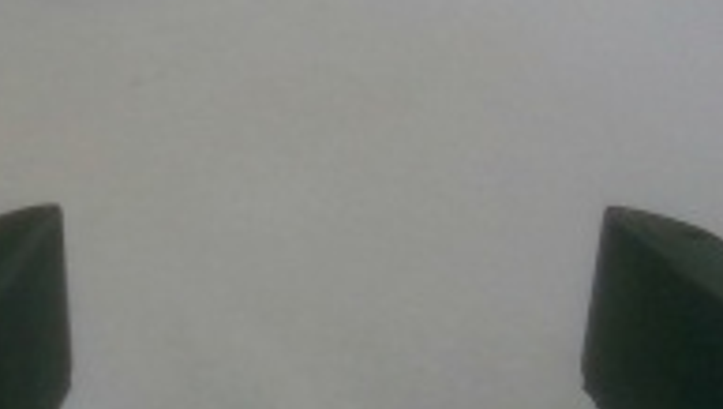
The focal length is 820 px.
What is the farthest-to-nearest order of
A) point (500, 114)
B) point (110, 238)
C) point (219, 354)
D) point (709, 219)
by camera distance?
point (500, 114) > point (709, 219) > point (110, 238) > point (219, 354)

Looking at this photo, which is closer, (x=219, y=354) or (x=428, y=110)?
(x=219, y=354)

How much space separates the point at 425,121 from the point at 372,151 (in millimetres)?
22

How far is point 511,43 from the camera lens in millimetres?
283

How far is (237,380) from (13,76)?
134mm

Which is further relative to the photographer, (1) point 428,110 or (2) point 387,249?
(1) point 428,110

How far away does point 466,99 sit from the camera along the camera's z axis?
0.257 m

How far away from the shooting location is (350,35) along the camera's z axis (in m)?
0.279

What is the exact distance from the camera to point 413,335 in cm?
19.0

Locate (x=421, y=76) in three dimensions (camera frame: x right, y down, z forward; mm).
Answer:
(18, -41, 264)

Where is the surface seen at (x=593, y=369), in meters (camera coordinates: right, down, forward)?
(0.030, 0.021, 0.111)

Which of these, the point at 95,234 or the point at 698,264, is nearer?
the point at 698,264

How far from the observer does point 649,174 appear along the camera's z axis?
9.41 inches

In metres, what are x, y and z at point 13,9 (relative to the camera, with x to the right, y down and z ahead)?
(-0.123, -0.069, 0.274)

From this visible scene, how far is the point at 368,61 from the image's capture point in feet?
0.877

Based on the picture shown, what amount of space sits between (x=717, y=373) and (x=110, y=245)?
15.0 cm

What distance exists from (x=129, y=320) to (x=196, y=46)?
11.5cm

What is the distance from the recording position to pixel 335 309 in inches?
7.58

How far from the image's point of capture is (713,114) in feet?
0.861

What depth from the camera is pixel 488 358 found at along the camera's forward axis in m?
0.187

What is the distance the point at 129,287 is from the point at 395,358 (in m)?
0.065

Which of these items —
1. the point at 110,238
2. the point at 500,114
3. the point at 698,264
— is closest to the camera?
the point at 698,264
